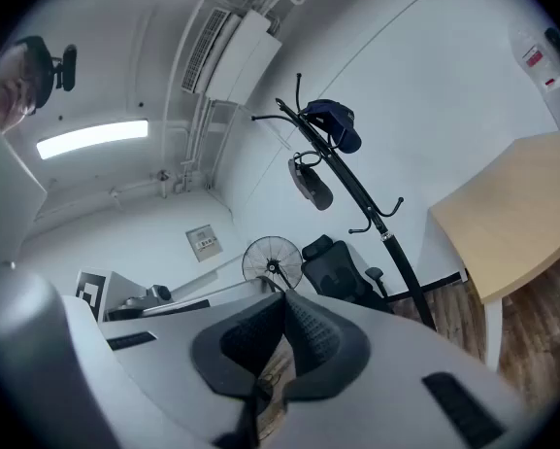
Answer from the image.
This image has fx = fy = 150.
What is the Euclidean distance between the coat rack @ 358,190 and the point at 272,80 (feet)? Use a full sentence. The distance from the coat rack @ 358,190 to the point at 272,80 is 6.2 ft.
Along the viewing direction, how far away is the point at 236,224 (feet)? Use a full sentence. As far as I can tell, the point at 236,224 is 9.4 ft from the camera.
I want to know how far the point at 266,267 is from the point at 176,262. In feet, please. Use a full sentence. The point at 266,267 and the point at 176,262 are 4.6 ft apart.
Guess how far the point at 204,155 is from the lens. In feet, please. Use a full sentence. The z-distance from the camera to the point at 204,155 is 7.3 ft.
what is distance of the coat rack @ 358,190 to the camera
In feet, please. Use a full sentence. In this image, the depth of the coat rack @ 358,190 is roughly 1.6 ft.
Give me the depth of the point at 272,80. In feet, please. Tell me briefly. The point at 272,80 sits 4.5 ft from the camera.
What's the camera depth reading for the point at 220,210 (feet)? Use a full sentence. The distance from the camera to the point at 220,210 comes out to 9.2 ft.
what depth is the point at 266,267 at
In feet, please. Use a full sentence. The photo places the point at 266,267 at a depth of 6.9 ft.
